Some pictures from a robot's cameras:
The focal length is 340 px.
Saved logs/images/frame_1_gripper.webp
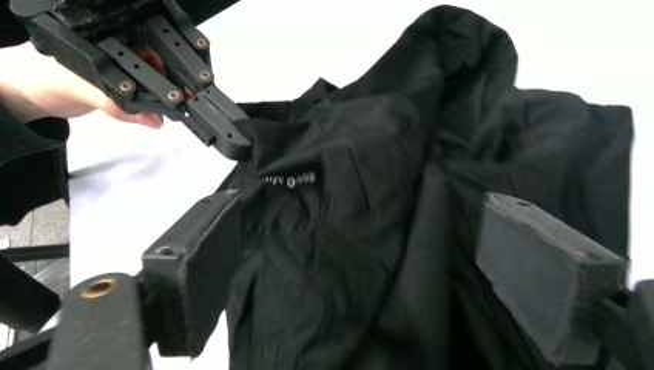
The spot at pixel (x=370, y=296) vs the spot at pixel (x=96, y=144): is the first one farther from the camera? No.
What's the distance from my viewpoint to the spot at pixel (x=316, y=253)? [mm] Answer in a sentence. The depth is 178 millimeters.
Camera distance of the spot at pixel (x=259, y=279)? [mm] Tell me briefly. 184 millimeters, roughly.
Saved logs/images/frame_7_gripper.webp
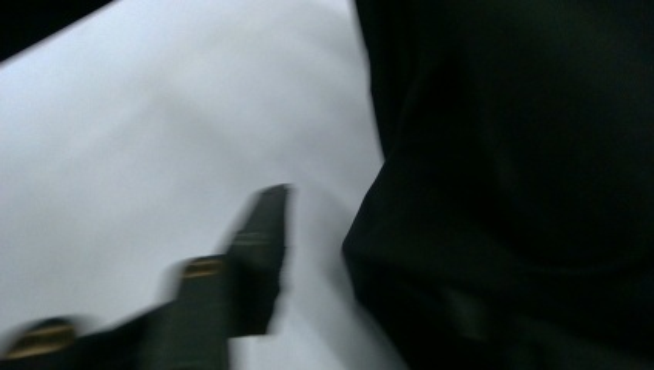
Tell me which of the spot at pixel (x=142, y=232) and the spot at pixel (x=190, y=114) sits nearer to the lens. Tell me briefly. the spot at pixel (x=142, y=232)
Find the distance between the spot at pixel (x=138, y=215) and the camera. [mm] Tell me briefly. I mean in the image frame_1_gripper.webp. Close to 270 millimeters.
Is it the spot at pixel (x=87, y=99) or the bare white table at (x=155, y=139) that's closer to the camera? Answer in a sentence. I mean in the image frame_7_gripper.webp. The bare white table at (x=155, y=139) sits closer.
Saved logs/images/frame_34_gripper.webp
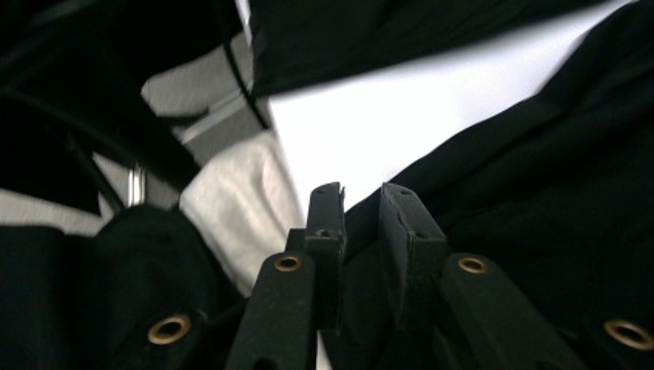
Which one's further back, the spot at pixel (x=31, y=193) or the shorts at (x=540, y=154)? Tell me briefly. The spot at pixel (x=31, y=193), I'd say.
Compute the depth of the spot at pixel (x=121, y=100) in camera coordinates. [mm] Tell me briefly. About 377 millimeters from the camera.
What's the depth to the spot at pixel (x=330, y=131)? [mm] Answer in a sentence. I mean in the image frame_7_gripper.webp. I'd estimate 162 millimeters.
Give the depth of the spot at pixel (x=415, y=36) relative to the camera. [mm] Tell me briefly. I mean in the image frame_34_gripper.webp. Roughly 171 millimeters.
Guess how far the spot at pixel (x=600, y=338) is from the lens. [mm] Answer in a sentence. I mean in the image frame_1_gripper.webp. The camera is 62 millimeters from the spot at pixel (x=600, y=338).
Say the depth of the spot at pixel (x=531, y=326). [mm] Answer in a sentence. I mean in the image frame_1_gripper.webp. I'd say 75 millimeters.
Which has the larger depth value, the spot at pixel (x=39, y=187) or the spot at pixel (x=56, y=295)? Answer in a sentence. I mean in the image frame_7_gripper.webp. The spot at pixel (x=39, y=187) is farther.
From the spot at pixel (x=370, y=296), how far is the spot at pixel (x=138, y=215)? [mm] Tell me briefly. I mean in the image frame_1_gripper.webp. ~206 millimeters
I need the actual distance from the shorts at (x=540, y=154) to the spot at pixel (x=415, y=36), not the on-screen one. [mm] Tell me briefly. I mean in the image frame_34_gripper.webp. approx 96 millimeters
